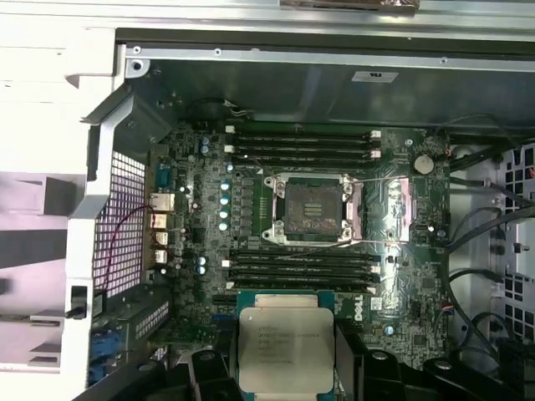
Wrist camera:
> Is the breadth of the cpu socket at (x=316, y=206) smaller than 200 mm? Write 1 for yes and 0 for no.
1
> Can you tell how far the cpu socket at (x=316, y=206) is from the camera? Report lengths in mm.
The depth is 344 mm.
